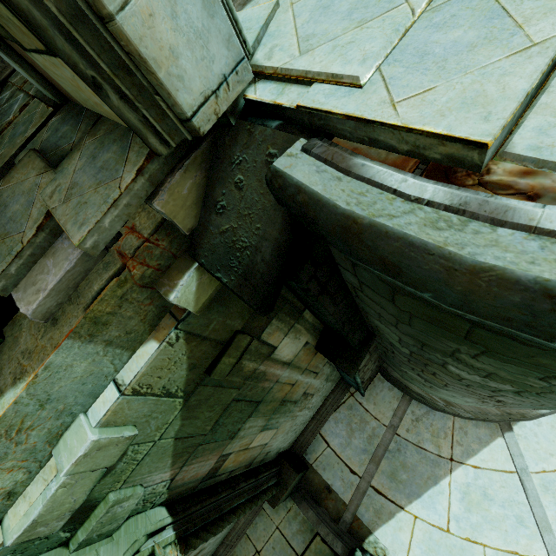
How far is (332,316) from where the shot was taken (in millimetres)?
3062

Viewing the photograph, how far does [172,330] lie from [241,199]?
1.31 metres

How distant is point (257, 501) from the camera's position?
5.86 metres

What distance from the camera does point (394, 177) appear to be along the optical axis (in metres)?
1.06

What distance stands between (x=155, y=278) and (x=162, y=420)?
169 centimetres

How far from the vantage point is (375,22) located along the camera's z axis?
1.33m

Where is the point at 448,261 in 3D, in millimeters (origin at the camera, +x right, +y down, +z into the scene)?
(545, -51, 888)

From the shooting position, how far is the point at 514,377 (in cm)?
219

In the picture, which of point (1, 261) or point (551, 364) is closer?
point (551, 364)

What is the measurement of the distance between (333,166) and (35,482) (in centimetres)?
330

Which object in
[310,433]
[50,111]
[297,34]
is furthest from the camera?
[310,433]

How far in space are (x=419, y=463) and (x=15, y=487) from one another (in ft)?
25.8

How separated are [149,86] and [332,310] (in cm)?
237

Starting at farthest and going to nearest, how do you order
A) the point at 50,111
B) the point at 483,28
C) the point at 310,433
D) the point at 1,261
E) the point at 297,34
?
the point at 310,433, the point at 50,111, the point at 1,261, the point at 297,34, the point at 483,28

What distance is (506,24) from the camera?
1076 mm

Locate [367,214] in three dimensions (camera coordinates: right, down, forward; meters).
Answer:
(0.34, -0.24, 1.06)

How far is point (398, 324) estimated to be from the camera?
2.59 m

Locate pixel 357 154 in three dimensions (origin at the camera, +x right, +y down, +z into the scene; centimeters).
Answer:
(36, -56, 125)

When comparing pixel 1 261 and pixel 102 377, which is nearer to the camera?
pixel 1 261

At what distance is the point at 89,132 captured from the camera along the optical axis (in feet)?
7.09

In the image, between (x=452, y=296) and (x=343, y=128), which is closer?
(x=452, y=296)

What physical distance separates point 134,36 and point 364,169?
3.41 ft

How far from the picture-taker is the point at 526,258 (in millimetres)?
805
